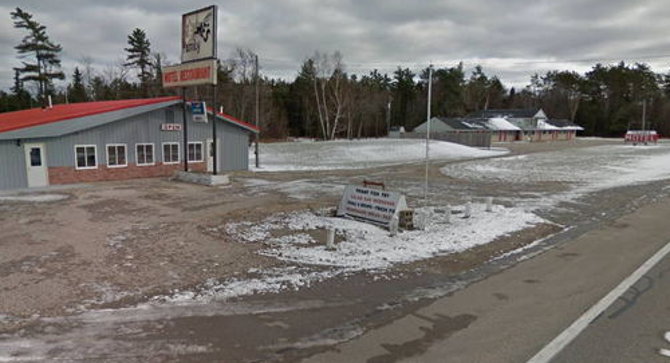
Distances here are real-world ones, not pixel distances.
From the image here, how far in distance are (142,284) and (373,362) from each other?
4.29m

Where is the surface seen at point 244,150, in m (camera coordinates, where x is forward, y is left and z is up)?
(27.21, 6.04, 2.05)

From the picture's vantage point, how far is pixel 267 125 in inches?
2643

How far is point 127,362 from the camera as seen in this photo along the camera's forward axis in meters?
4.32

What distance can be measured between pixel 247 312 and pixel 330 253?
313cm

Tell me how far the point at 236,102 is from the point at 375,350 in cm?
6010

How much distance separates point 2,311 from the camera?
5.61m

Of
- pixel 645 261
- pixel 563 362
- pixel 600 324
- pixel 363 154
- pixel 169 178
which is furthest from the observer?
pixel 363 154

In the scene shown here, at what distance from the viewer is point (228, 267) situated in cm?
769

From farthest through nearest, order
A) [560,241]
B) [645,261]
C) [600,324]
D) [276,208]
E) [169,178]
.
[169,178], [276,208], [560,241], [645,261], [600,324]

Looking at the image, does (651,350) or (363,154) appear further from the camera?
(363,154)

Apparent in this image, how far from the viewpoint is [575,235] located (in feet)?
35.1

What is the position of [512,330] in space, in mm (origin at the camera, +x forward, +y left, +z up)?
(5263, -2199, -1849)

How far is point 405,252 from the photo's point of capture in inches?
347

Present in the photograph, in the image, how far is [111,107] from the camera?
70.9ft

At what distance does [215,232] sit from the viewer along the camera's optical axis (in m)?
10.4

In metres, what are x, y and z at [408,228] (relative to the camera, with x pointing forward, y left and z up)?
(10.85, -1.88, -1.22)

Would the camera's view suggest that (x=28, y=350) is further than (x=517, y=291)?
No

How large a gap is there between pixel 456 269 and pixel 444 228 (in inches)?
132

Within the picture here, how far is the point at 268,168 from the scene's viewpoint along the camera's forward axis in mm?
28862

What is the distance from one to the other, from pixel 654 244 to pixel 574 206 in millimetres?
5480

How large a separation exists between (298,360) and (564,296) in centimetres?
434
